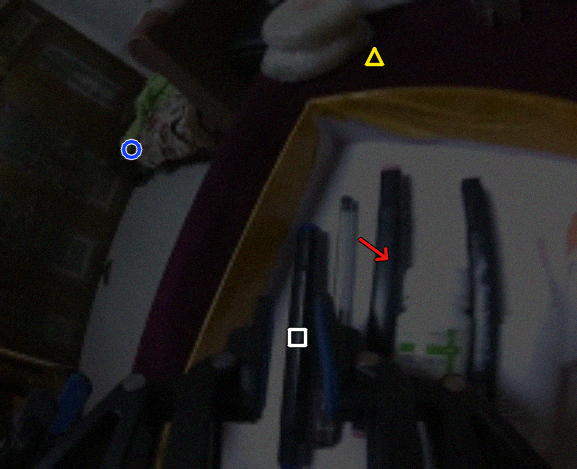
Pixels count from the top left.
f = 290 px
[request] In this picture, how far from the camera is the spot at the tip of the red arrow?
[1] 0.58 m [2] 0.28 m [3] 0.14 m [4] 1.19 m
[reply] 3
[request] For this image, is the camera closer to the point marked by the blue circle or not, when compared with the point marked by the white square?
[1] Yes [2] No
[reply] 2
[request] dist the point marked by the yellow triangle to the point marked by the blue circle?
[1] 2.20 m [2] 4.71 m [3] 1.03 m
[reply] 1
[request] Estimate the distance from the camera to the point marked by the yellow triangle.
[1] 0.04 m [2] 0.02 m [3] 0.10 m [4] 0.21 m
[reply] 4
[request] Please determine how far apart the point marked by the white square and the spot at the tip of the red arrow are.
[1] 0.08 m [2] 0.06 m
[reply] 2
